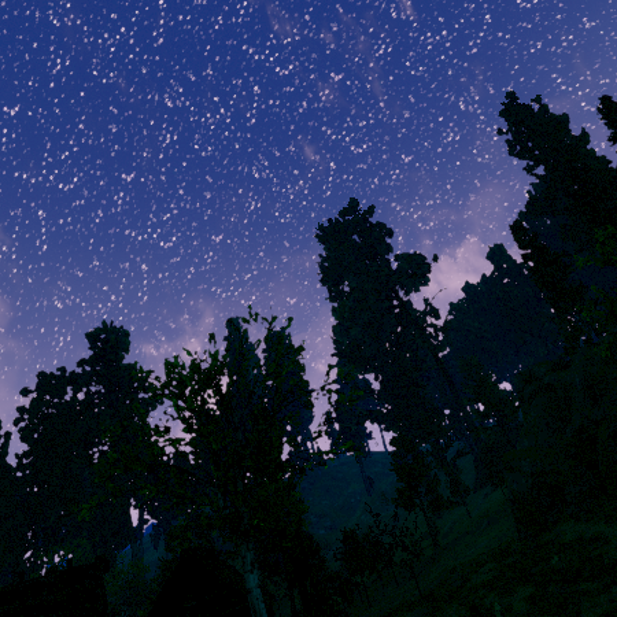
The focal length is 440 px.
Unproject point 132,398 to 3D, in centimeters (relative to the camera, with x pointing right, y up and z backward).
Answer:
(-3110, -1540, -8352)

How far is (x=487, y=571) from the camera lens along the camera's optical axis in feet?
87.9

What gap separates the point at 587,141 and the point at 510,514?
50.4 metres

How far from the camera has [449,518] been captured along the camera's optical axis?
7079 cm

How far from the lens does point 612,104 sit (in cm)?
3692

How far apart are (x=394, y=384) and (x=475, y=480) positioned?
20.0m

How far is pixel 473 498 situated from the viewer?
235 ft

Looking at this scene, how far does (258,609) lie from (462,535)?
30971 millimetres

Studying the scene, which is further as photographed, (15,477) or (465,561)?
(15,477)

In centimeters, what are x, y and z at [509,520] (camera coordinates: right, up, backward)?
(1845, -1906, -4135)

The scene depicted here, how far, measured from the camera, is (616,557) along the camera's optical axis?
1578cm

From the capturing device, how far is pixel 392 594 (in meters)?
42.4

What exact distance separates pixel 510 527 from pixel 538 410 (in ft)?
36.2

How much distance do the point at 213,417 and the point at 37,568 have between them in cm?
7150

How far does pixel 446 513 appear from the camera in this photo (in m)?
75.5

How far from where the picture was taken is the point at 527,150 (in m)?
65.6

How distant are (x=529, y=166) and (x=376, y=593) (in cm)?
6026

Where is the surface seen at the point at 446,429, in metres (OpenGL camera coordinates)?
(22.61, -19.34, -72.70)

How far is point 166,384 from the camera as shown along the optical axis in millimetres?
23592
